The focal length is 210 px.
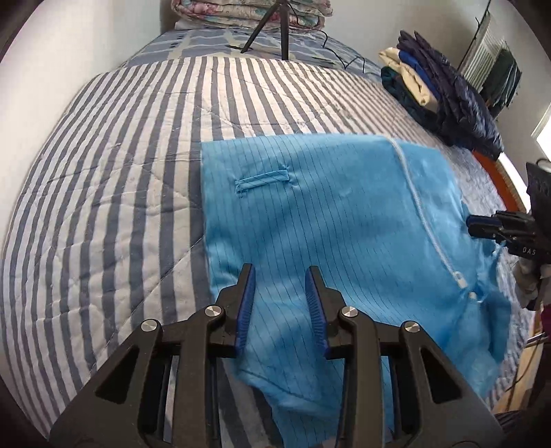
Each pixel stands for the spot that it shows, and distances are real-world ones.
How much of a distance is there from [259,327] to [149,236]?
0.093 meters

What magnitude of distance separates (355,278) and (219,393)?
0.113 meters

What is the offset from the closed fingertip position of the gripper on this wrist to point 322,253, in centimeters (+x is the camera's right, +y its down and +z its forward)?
(3.0, -1.2, 0.4)

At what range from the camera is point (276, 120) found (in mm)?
229

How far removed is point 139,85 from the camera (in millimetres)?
232

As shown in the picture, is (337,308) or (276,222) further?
(276,222)

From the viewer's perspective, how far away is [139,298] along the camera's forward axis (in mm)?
105

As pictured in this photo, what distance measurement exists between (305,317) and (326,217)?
69mm

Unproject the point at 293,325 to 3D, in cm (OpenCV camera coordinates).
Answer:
(1.0, 5.8, 10.6)

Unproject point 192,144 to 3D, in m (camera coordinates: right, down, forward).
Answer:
(-0.077, -0.069, 0.180)

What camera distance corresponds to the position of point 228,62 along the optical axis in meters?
0.314

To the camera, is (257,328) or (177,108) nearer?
(257,328)

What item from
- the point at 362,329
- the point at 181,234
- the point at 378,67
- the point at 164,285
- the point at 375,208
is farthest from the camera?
the point at 378,67

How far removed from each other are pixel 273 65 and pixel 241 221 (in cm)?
36.7

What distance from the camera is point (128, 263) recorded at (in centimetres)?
11.4

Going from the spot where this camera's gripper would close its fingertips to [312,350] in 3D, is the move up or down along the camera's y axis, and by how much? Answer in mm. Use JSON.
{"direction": "down", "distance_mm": 38}

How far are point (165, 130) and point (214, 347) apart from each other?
0.670ft

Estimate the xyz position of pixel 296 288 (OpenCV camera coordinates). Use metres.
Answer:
(0.013, 0.042, 0.123)

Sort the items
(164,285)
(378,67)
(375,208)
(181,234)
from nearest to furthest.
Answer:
(164,285), (181,234), (375,208), (378,67)

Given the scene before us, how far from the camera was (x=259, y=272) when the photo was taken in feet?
0.409

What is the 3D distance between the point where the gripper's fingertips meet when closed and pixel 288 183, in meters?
0.062

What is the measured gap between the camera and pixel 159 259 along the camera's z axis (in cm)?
12.2

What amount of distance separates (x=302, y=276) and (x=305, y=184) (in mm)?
65

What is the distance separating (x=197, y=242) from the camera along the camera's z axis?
135 mm

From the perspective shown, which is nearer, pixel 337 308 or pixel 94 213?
pixel 337 308

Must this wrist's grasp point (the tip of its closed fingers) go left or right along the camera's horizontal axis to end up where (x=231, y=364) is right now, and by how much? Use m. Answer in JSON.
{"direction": "left", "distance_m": 0.025}

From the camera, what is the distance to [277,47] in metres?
0.494
